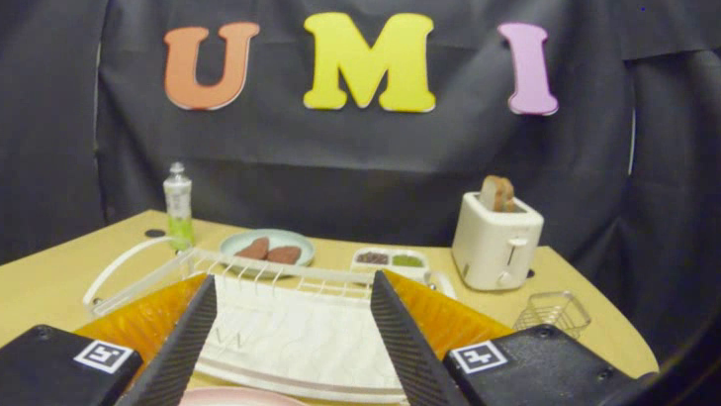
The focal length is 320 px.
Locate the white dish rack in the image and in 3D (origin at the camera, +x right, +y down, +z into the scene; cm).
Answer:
(290,334), at (-8.2, 20.3, 38.3)

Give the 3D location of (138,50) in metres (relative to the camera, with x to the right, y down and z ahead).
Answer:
(-0.604, -0.474, 0.625)

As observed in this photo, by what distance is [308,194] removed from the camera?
2.526ft

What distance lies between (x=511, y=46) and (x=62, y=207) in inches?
52.92

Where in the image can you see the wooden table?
(3, 296)

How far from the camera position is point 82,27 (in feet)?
1.672

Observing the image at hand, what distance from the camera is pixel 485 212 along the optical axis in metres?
0.549

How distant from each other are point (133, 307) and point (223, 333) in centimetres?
31.9

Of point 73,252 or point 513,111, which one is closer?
point 73,252

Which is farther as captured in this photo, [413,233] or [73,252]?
[413,233]

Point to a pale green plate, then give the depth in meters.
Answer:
(236,245), 0.654 meters

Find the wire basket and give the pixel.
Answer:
[555,310]

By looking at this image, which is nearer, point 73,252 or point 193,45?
point 73,252

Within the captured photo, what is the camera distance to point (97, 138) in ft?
2.324

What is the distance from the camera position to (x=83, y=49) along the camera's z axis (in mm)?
550

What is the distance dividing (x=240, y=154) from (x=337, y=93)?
0.967 feet

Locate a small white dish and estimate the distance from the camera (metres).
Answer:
(390, 259), 0.660 metres

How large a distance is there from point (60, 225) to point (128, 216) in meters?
0.233

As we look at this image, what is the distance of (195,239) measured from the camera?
66.4 cm

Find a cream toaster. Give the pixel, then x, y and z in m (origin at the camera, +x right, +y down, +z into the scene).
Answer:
(497, 241), at (0.236, 0.081, 0.506)

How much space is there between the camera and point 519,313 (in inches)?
17.74

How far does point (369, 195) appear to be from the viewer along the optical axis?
769 mm

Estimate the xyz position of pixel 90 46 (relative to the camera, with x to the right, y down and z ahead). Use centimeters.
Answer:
(-78.7, -51.1, 57.1)
